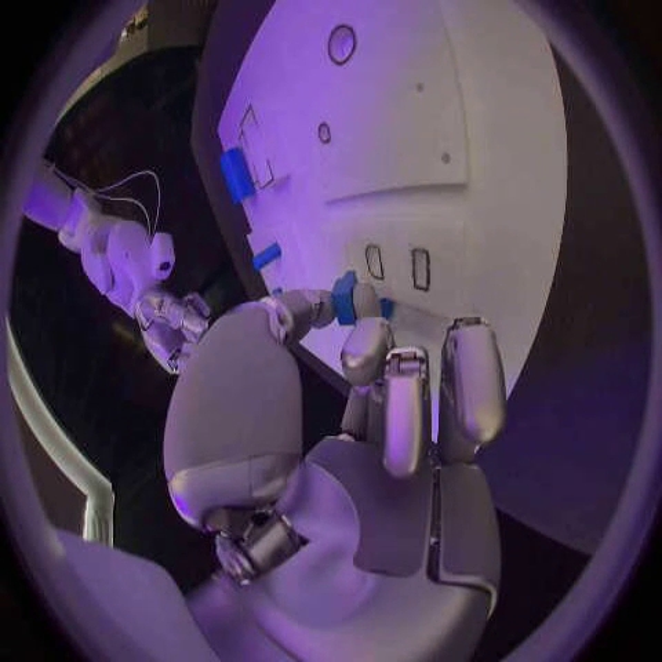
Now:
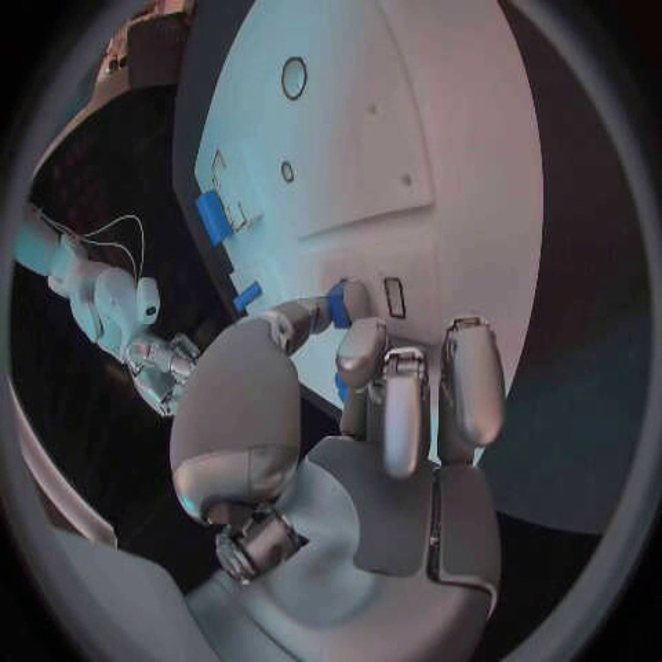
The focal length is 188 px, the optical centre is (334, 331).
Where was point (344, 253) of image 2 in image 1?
[374, 220]
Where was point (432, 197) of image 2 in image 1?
[467, 178]
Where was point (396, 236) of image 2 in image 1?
[428, 210]
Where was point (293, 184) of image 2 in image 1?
[328, 145]
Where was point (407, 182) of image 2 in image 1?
[446, 159]
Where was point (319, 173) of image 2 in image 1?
[357, 138]
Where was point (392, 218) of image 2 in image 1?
[426, 192]
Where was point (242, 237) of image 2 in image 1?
[266, 196]
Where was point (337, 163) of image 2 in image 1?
[377, 131]
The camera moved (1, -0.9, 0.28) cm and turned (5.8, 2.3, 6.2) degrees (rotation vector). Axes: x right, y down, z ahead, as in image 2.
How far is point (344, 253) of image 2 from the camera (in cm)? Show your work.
In image 1: (374, 220)
Lens distortion: too large to triangulate
Depth ≈ 12.9 cm
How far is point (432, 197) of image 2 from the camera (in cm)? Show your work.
In image 1: (467, 178)
Lens distortion: too large to triangulate
Depth ≈ 7.4 cm
